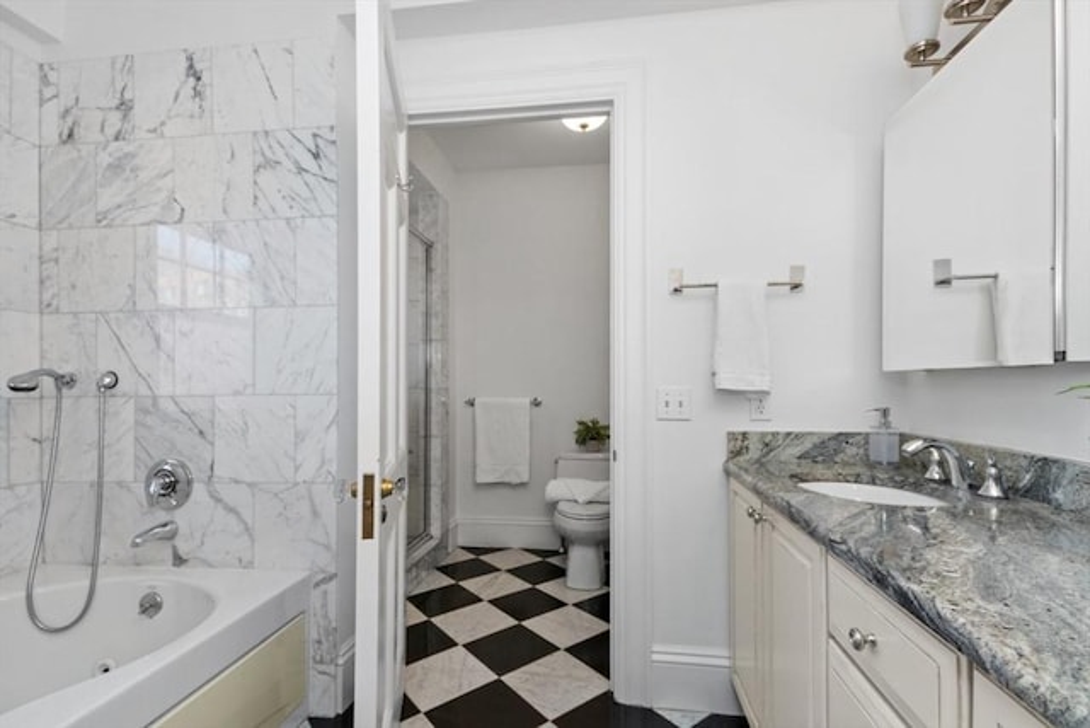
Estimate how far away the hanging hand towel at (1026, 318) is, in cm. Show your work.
Edge pixels: (1021, 271), (1024, 365)
Physical size ≈ 21.5 cm
Size in pixels = √((1024 - 1021)² + (365 - 271)²) = 94 px
Focal length ≈ 500 px
Distance from the camera = focal length × physical size / size in pixels = 500 × 21.5 / 94 = 114.4 cm
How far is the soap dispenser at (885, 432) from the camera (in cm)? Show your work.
Edge pixels: (884, 406), (884, 464)
Physical size ≈ 19.2 cm
Size in pixels = 464 - 406 = 58 px
Distance from the camera = focal length × physical size / size in pixels = 500 × 19.2 / 58 = 165.5 cm
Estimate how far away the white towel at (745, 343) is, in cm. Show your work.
Edge pixels: (740, 281), (740, 392)
Physical size ≈ 37.2 cm
Size in pixels = 392 - 281 = 111 px
Distance from the camera = focal length × physical size / size in pixels = 500 × 37.2 / 111 = 167.6 cm
